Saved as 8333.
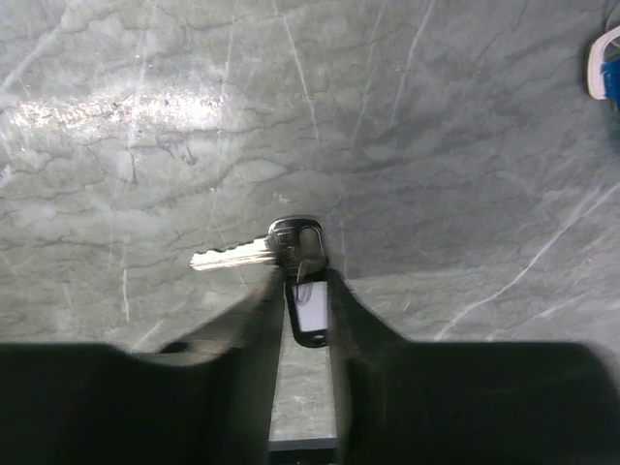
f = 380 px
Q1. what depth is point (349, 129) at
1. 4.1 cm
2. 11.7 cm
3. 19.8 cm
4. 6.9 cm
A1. 2. 11.7 cm

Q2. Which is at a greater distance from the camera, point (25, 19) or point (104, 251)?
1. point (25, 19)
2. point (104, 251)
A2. 2. point (104, 251)

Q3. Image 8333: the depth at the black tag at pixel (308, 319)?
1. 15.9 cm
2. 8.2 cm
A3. 1. 15.9 cm

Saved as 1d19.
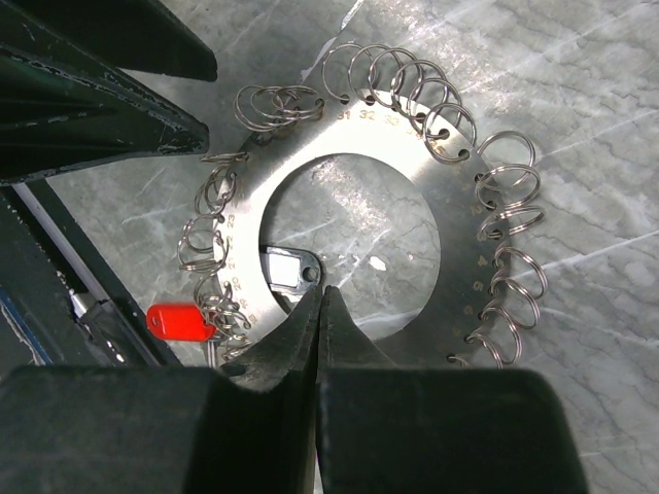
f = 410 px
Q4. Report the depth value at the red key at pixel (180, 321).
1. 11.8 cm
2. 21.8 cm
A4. 2. 21.8 cm

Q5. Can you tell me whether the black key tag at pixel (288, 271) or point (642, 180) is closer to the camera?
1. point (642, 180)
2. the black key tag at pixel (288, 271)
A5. 1. point (642, 180)

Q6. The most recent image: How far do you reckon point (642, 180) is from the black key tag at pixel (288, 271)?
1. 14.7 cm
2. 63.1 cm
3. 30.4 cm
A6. 1. 14.7 cm

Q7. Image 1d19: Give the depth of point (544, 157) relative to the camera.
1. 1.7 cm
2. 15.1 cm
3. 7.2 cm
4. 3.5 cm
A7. 2. 15.1 cm

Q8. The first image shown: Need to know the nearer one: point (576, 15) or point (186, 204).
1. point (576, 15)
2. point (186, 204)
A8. 1. point (576, 15)

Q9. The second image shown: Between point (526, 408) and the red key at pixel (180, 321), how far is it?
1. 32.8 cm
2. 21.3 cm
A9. 2. 21.3 cm

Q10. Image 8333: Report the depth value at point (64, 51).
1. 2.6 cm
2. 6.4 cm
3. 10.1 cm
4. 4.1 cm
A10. 3. 10.1 cm

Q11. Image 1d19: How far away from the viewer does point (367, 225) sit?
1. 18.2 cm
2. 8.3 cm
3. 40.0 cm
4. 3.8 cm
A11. 1. 18.2 cm

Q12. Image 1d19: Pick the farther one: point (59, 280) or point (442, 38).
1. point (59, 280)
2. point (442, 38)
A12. 1. point (59, 280)

